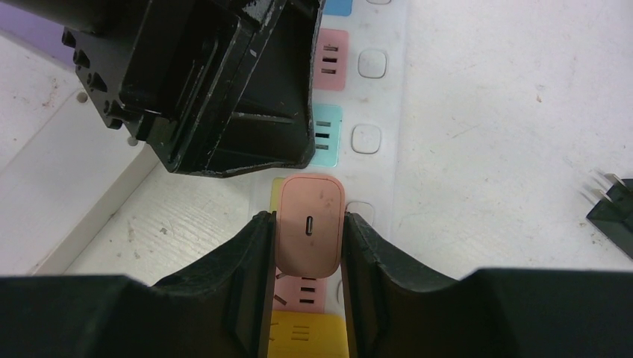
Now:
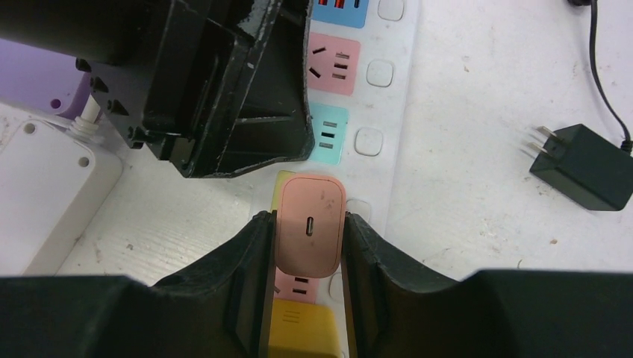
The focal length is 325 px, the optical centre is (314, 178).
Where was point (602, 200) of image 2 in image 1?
out of view
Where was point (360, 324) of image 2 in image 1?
on the gripper
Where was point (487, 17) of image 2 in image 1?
[570, 46]
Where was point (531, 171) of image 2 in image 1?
[589, 217]
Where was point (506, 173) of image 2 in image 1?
[561, 215]
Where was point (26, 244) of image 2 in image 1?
[65, 216]
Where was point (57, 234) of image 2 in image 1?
[96, 210]
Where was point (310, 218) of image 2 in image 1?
moved
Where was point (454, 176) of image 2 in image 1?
[506, 210]
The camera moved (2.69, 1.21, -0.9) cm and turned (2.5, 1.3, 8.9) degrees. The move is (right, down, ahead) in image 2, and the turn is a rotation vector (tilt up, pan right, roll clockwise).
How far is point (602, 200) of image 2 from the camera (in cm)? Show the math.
Match in image 1: out of view, so can't triangulate
Estimated depth ≈ 19.8 cm
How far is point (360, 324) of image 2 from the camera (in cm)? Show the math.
Match in image 1: it moves with the camera, so can't triangulate
Estimated depth ≈ 9.5 cm
